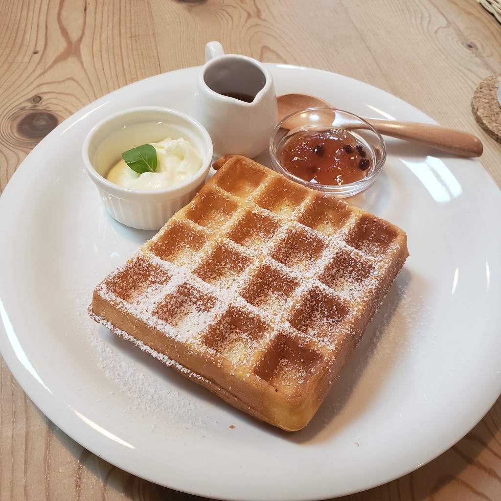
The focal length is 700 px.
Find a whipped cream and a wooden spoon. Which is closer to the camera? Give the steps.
Whipped cream: at (166, 169), depth ~ 33.5 cm
Wooden spoon: at (393, 128), depth ~ 37.2 cm
Comparison: 33.5 < 37.2
Closer to the camera: whipped cream
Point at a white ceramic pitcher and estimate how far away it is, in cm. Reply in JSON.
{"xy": [235, 102], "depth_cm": 33.7}
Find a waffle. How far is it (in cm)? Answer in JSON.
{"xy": [256, 291], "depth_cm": 30.5}
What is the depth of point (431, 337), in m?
0.311
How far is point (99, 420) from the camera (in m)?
0.277
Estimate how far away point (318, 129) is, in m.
0.377
